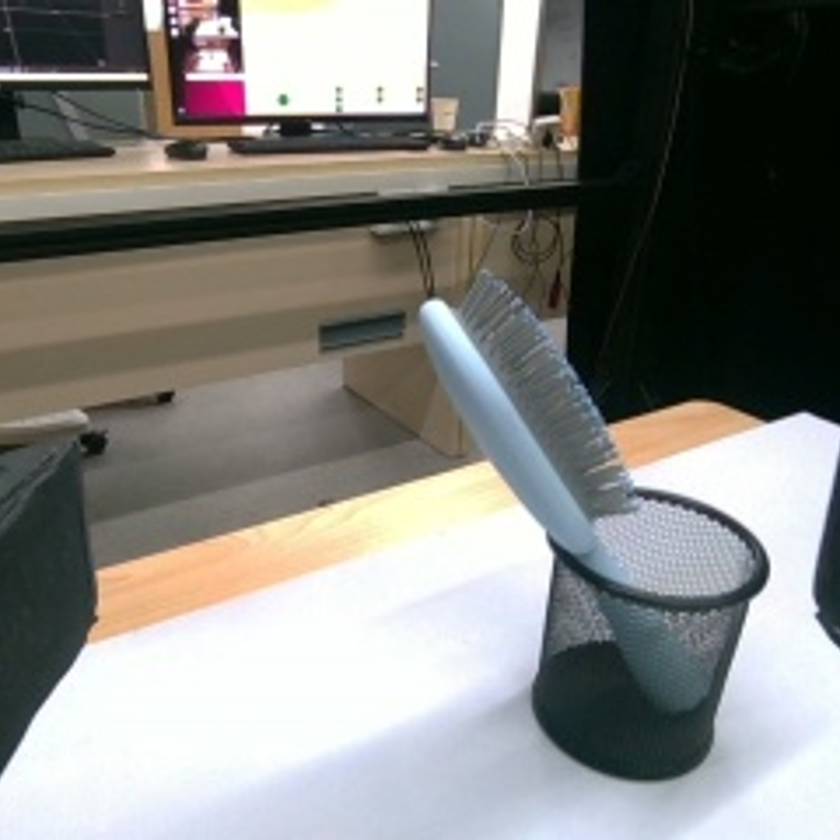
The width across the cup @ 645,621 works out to 7.6 cm.
